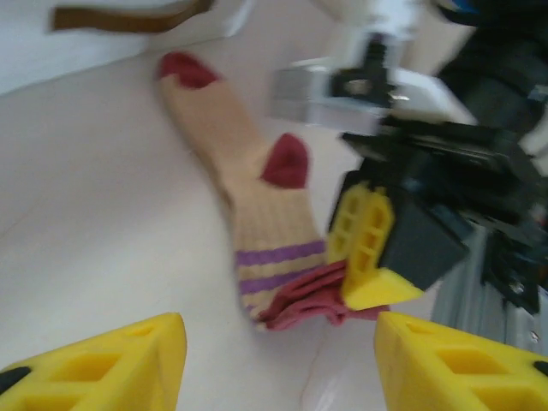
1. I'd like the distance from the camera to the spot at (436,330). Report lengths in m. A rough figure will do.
~0.08 m
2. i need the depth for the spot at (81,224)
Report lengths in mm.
~200 mm
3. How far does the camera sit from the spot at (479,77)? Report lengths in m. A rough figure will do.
~0.17 m
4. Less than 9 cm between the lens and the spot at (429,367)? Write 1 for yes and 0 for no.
1
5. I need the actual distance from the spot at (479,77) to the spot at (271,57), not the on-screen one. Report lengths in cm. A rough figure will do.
~32 cm
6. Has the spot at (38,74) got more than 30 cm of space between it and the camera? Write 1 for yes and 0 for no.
0
